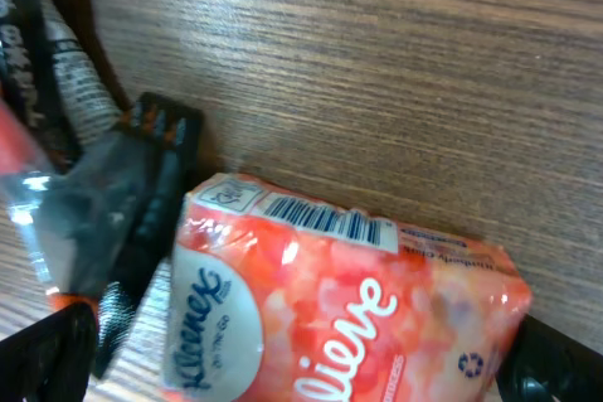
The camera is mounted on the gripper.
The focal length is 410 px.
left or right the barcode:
right
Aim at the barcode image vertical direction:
up
